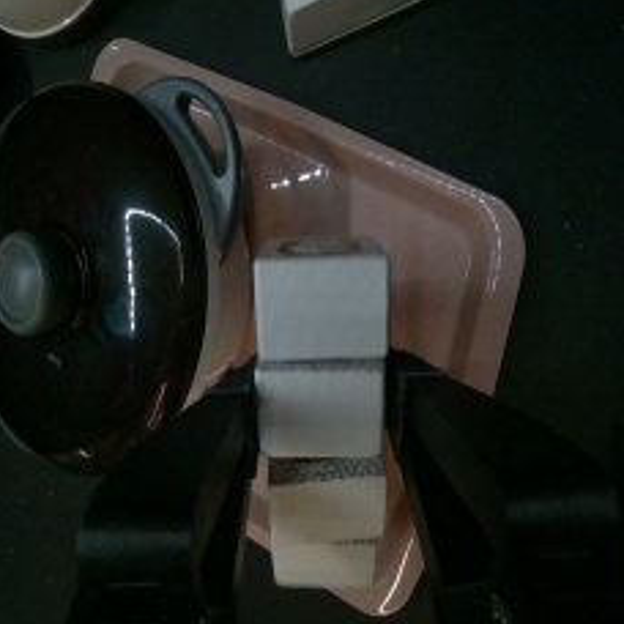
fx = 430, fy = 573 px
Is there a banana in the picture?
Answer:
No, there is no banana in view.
How far off is the pinkish plate @ 469,244 from whoever took this picture (millimeters)?
Answer:
~168 mm
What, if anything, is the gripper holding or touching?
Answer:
The gripper's fingers are on either side of a pale block in a stack and appear to be gripping it.
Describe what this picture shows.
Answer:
A dim view from above shows a black gripper around a stack of pale blocks, with a pink tray and a dark-lidded pot on a dark surface.
I need to know which is nearer the camera, the spot at 368,154 or the spot at 50,357.
Answer:
The spot at 50,357
What's the distance from my viewpoint to the black lidded pot @ 86,272 (millimeters)?
Answer:
~125 mm
